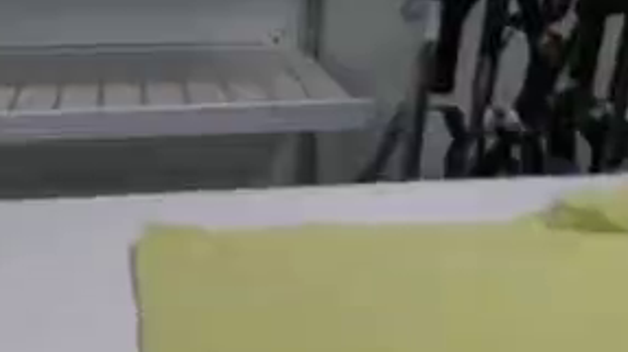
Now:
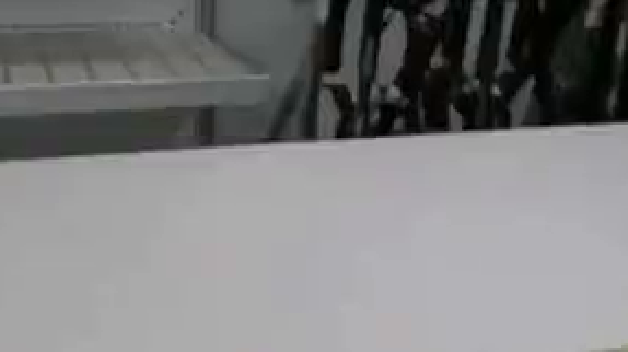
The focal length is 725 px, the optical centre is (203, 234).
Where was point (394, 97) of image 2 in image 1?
[512, 122]
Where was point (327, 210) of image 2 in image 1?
[414, 267]
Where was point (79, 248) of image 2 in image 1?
[134, 301]
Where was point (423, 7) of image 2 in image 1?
[548, 26]
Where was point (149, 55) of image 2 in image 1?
[250, 76]
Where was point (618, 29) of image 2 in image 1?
out of view
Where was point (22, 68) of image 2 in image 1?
[120, 90]
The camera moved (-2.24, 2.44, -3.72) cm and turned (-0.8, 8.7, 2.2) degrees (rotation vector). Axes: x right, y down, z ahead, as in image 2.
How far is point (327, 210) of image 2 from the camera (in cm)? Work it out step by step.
Match in image 1: (414, 267)
Lens distortion: small
With the camera's turn undone = (414, 267) rotated by (0.8, -8.7, -2.2) degrees = (300, 250)
Parallax in y = 250 - 210 = 40 px
Pixels from centre = 250 - 234 = 16 px
Depth = (focal length * move down - pixels from centre * move ahead) / parallax = (725 * 2.44 - 16 * (-3.72)) / 40 = (1769 - (-59.52)) / 40 = 1828.52 / 40 = 45.7 cm
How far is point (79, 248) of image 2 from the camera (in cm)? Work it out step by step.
Match in image 1: (134, 301)
Lens distortion: small
With the camera's turn undone = (134, 301) rotated by (0.8, -8.7, -2.2) degrees = (23, 297)
Parallax in x = 23 - 79 = -56 px
Pixels from centre = 23 - 203 = -180 px
Depth = (focal length * move right - pixels from centre * move ahead) / parallax = (725 * (-2.24) - (-180) * (-3.72)) / (-56) = (-1624 - 669.6) / (-56) = -2293.6 / (-56) = 41.0 cm
